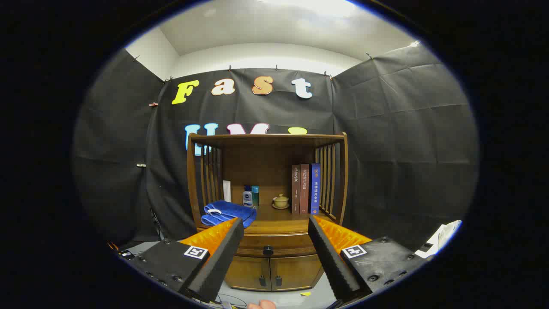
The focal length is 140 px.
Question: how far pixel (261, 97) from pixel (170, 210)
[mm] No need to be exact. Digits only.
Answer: 1504

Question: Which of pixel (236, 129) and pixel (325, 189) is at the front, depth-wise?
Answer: pixel (325, 189)

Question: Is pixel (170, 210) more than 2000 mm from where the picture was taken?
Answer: no

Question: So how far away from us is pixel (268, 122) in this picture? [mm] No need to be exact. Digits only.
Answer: 1125

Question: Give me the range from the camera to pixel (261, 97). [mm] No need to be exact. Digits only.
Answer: 1139

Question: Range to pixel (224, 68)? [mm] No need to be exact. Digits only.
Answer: 1150

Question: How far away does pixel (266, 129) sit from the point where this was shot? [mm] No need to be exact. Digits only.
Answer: 1115

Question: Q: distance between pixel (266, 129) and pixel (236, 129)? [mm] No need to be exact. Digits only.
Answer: 243

